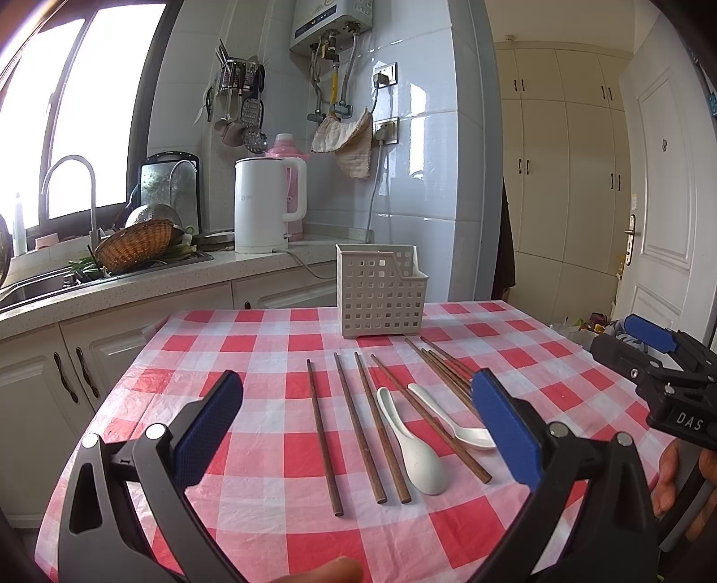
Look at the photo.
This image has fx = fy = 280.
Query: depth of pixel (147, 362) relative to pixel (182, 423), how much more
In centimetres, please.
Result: 26.3 centimeters
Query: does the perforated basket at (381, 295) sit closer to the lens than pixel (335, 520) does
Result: no
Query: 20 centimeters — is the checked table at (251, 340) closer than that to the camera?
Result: no
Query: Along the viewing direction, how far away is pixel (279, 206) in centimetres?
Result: 66.5 centimeters
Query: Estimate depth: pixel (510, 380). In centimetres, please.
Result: 34.0 centimeters
